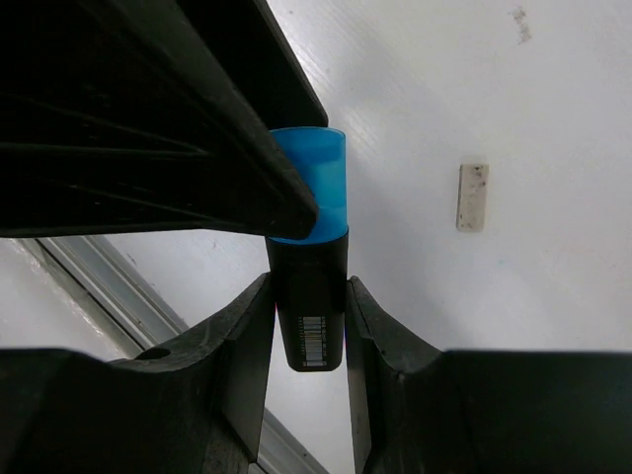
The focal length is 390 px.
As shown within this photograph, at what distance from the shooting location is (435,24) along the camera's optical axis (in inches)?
11.94

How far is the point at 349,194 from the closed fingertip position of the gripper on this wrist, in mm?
192

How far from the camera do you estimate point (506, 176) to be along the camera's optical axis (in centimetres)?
31.6

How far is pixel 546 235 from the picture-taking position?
320 mm

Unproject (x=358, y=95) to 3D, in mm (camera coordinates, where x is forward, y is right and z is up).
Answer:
(318, 28, 114)

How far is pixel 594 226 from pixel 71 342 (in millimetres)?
488

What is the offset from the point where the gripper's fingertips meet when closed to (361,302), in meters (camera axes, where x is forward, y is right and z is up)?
(-0.033, 0.017, -0.001)

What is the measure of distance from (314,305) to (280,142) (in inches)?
1.83

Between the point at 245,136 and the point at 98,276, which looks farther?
the point at 98,276

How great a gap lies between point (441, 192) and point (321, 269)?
22.4 centimetres

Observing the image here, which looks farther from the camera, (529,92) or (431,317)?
(431,317)

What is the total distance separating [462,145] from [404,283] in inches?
4.95

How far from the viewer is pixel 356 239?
0.34 meters

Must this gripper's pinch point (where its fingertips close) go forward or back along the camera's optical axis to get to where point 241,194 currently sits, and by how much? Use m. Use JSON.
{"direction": "back", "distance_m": 0.059}

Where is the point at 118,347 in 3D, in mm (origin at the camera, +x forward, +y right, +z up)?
(374, -201, -110)

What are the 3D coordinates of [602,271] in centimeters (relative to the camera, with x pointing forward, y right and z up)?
(32.0, 23.2, -3.1)

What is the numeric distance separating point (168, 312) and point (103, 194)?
0.31 meters

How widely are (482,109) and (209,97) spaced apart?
0.29 metres

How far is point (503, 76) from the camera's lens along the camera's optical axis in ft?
1.00

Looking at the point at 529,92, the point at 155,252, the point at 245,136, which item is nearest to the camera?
the point at 245,136

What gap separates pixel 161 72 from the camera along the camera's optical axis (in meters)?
0.07

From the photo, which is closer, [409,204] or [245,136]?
[245,136]

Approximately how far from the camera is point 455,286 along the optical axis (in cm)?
33.5

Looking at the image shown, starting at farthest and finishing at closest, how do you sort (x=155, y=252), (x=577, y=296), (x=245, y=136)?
(x=155, y=252), (x=577, y=296), (x=245, y=136)

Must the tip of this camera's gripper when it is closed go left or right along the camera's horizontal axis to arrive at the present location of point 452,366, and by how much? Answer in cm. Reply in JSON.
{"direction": "right", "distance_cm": 1.7}

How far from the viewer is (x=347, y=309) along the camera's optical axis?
0.13 meters

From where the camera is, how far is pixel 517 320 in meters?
0.33
